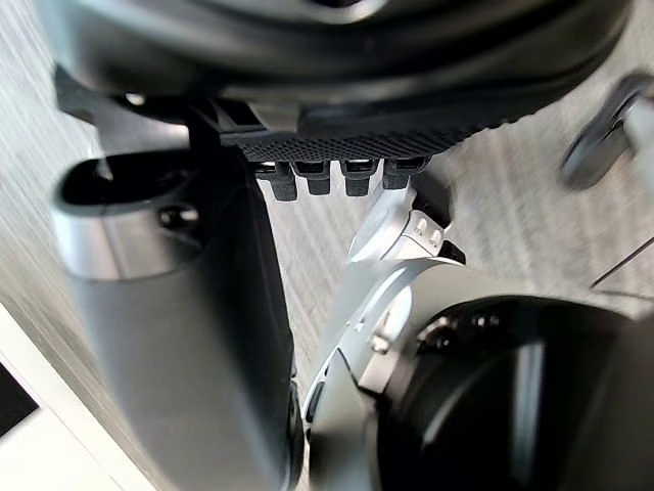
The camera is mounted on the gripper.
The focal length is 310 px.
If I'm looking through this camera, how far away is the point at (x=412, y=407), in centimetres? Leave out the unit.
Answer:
6.0
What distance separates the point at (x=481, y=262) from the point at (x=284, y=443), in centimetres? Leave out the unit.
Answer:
62.1
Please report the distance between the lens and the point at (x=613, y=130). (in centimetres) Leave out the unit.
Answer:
47.4
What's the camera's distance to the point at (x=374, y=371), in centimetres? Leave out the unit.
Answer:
7.4
